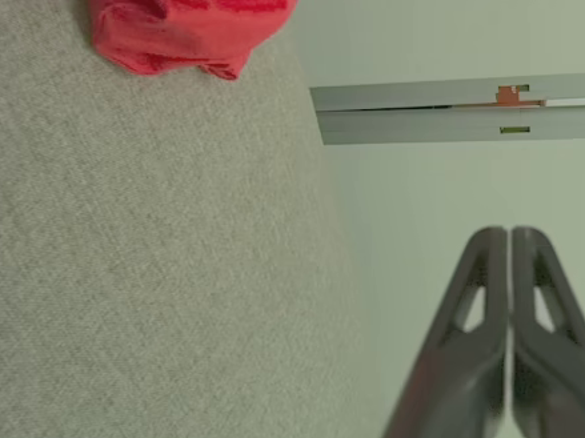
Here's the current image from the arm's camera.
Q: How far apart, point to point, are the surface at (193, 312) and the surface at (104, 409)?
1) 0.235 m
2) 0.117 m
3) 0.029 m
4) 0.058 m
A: 4) 0.058 m
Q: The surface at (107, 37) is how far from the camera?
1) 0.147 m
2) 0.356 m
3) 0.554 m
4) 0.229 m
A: 4) 0.229 m
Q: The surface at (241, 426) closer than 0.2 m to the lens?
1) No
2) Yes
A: 1) No
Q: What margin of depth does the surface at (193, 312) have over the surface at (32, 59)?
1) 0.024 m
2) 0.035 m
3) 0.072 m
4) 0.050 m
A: 3) 0.072 m
